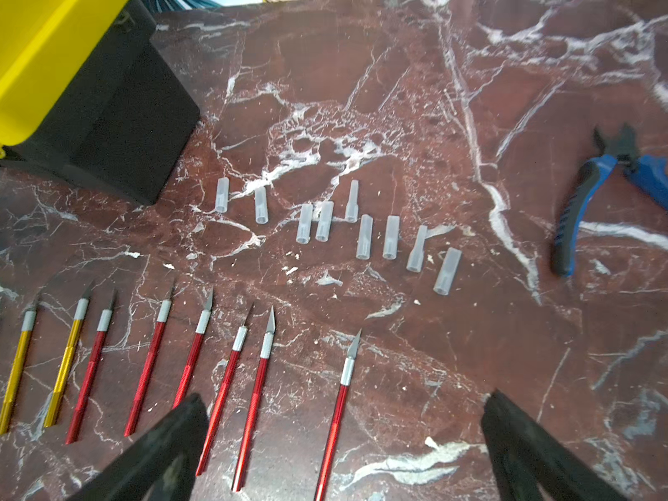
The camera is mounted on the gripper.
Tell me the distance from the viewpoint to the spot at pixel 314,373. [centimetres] Somewhere near 25.1 cm.
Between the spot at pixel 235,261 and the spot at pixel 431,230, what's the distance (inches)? It's about 8.0 in.
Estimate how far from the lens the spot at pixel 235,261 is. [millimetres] That's 302 mm.
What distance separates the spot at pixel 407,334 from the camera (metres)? Looks like 0.245 m.
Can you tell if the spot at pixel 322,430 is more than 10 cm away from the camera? Yes
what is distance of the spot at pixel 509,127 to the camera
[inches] Close to 11.3 in.
